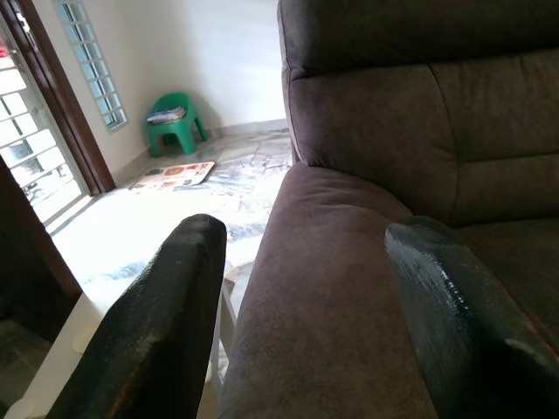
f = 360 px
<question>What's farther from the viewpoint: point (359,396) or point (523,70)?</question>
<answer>point (523,70)</answer>
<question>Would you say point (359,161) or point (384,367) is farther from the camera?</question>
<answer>point (359,161)</answer>
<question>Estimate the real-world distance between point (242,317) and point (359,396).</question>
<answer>17.1 centimetres</answer>
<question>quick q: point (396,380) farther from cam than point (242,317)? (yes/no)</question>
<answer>no</answer>
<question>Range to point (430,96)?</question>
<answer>65.7 centimetres</answer>
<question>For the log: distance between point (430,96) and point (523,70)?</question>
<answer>17.4 centimetres</answer>
